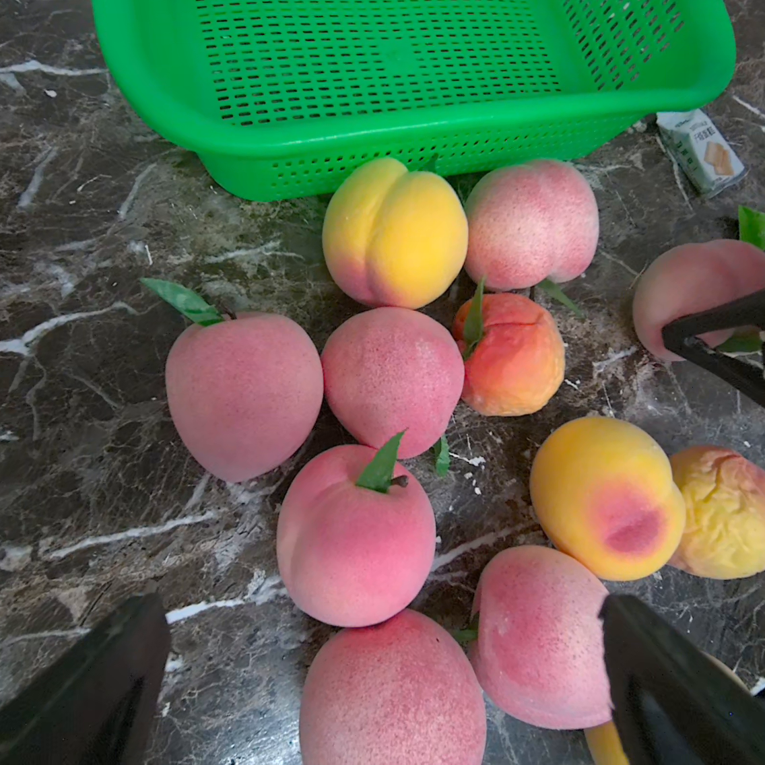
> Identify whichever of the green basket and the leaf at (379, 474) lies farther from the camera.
green basket
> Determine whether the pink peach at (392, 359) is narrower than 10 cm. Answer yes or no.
yes
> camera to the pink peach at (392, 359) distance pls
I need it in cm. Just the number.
22.1
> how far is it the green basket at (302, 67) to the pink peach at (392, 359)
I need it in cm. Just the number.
23.0
